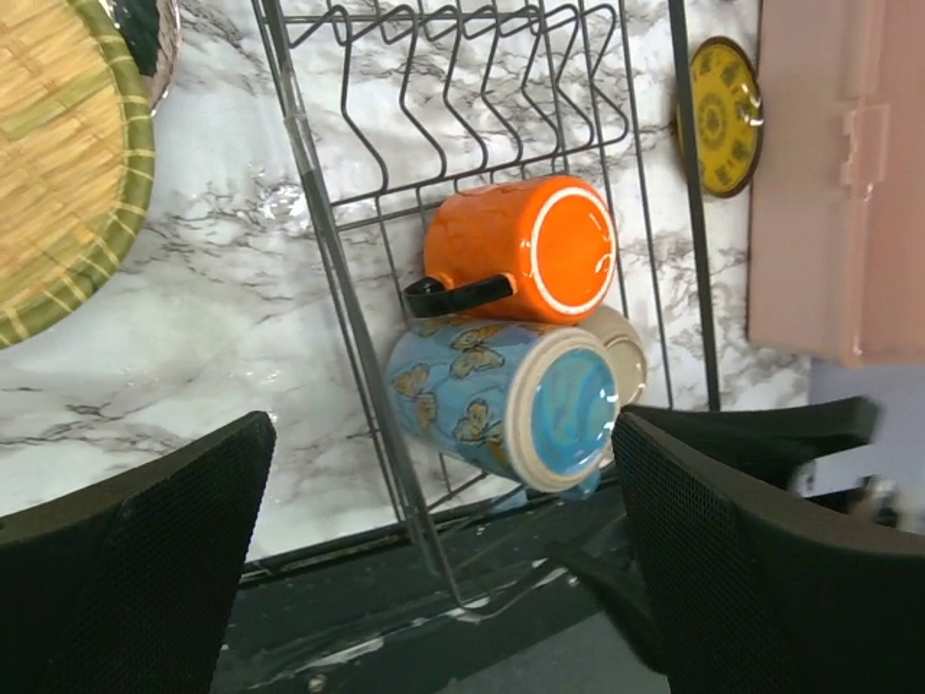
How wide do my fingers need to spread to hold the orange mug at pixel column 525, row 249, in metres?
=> Close to 0.075 metres.
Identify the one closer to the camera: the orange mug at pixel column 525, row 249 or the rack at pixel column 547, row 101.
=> The orange mug is the nearer one.
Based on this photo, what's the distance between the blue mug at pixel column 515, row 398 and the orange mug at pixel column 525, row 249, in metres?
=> Close to 0.080 metres.
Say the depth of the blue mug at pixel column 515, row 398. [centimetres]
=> That's 26.5 centimetres.
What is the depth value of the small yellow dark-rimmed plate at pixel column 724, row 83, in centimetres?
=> It's roughly 56.7 centimetres from the lens.
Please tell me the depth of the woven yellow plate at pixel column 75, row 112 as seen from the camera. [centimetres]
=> Roughly 22.3 centimetres from the viewpoint.
